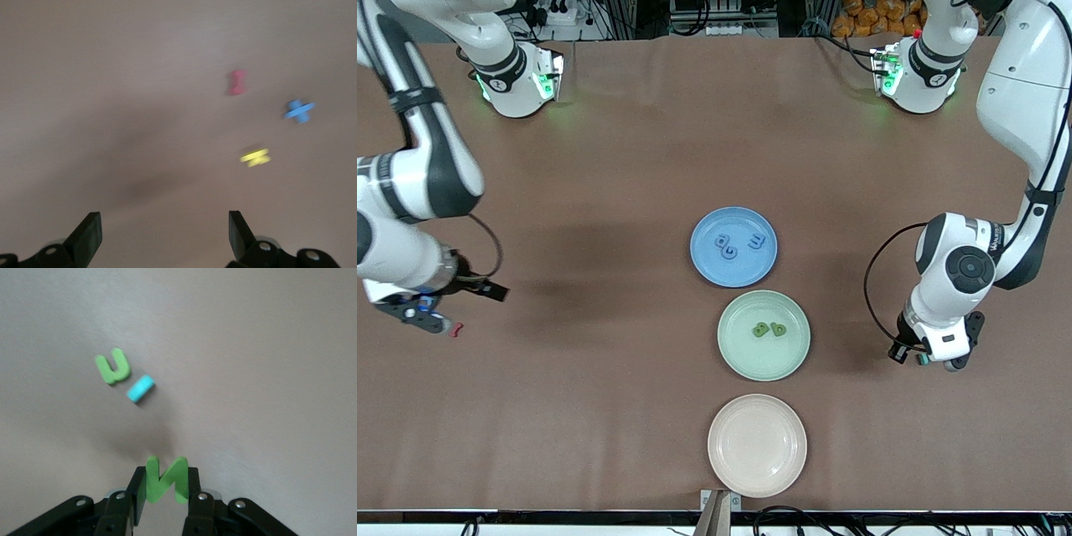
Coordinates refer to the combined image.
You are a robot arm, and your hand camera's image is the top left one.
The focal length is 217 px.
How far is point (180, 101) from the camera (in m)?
0.30
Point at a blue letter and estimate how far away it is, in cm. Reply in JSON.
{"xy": [299, 109], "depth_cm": 31.3}
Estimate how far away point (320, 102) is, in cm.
32.2
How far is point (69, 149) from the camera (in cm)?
30.8
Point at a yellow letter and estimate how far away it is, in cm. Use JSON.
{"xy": [256, 156], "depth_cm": 32.8}
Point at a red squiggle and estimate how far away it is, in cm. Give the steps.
Location: (237, 82)
Edge pixels: (237, 93), (238, 69)
Size in the image = √((238 - 237)² + (93 - 69)²) = 24 px
Real size ≈ 3.3 cm
Depth = focal length × real size / size in the image = 217 × 3.3 / 24 = 29.8 cm
